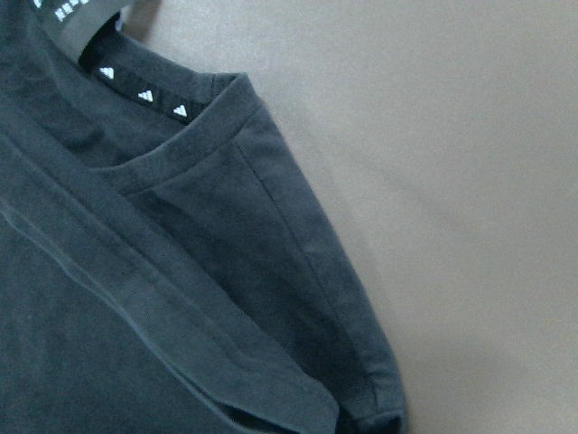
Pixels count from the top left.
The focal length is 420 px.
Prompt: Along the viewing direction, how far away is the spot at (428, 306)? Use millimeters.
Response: 171

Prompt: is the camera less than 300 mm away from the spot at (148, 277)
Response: yep

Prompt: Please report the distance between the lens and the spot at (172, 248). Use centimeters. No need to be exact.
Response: 18

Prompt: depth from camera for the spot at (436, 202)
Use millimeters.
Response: 174

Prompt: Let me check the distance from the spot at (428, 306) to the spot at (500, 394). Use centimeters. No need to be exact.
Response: 4

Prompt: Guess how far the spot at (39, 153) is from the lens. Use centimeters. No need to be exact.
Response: 19

